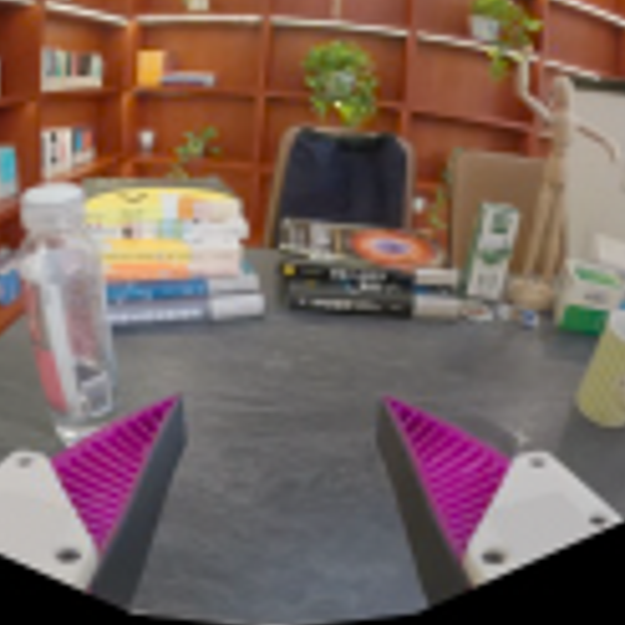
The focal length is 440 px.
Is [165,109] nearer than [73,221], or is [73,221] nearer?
[73,221]

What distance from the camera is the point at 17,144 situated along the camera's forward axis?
1526 mm

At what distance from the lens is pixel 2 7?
3.918ft

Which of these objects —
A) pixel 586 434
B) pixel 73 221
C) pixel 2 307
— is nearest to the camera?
pixel 73 221

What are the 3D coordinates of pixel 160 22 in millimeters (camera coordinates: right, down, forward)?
(-880, -1653, 2065)

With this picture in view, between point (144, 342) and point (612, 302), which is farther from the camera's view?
point (612, 302)

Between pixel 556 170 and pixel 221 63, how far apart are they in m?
2.330

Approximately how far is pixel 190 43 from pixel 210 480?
2622 millimetres

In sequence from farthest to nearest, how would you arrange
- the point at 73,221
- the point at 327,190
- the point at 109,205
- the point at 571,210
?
the point at 571,210, the point at 327,190, the point at 109,205, the point at 73,221

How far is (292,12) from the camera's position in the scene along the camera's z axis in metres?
2.074

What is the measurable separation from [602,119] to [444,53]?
1.454 m

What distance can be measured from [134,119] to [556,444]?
277.0 centimetres

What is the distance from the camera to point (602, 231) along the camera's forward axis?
1.086m

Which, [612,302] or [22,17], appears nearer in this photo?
[612,302]

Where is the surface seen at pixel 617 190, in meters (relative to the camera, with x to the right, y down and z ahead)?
(0.873, -0.290, 0.998)

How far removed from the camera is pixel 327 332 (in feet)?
1.647

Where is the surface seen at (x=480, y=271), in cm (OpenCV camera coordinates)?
(23.3, -4.9, 58.5)

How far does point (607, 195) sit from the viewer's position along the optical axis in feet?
3.442

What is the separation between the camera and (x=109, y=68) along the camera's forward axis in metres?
2.193

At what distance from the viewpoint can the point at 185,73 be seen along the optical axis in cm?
227.1

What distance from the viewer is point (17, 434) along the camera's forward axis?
28.9 cm

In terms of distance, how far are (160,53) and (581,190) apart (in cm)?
229.0

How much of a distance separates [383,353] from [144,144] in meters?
2.543
